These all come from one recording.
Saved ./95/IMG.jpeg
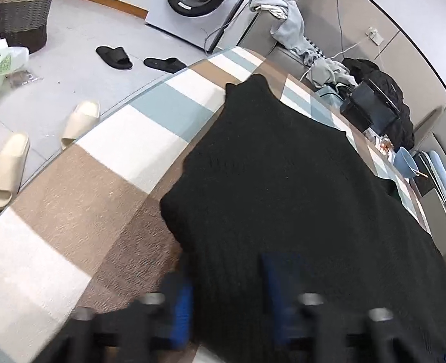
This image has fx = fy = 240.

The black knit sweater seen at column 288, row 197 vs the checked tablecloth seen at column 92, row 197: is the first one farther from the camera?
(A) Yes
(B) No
(A) Yes
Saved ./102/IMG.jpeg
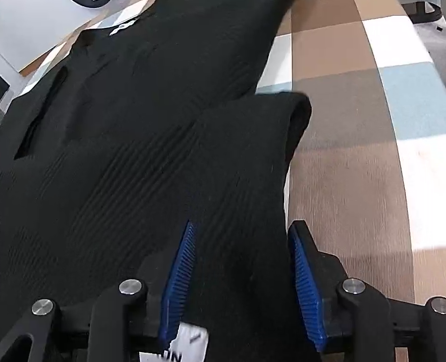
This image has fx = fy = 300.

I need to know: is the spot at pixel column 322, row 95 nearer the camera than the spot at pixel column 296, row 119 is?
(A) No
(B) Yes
(A) No
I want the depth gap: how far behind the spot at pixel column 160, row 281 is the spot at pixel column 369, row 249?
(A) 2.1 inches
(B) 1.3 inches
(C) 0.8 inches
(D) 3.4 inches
(A) 2.1 inches
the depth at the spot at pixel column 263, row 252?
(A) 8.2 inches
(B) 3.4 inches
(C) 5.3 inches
(C) 5.3 inches
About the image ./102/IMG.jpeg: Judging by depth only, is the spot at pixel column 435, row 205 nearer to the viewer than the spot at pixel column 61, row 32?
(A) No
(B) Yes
(B) Yes
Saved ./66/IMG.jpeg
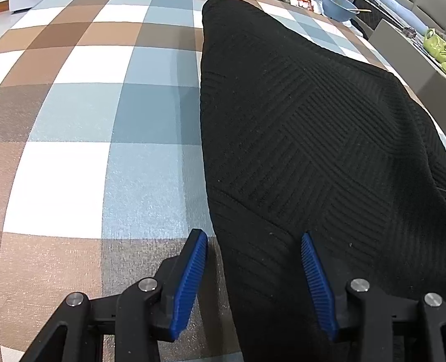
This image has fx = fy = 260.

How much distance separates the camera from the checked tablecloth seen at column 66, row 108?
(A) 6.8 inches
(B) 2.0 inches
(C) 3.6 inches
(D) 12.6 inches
(A) 6.8 inches
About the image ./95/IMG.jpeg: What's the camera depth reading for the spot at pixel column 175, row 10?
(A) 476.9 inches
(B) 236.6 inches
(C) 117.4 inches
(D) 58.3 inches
(D) 58.3 inches
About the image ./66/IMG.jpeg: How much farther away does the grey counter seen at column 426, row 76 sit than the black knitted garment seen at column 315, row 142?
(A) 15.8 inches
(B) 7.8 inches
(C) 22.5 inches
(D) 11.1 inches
(A) 15.8 inches
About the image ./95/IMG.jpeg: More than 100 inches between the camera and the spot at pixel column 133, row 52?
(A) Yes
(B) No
(B) No
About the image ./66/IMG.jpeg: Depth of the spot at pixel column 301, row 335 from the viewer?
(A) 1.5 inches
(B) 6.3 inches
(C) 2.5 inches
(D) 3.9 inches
(D) 3.9 inches
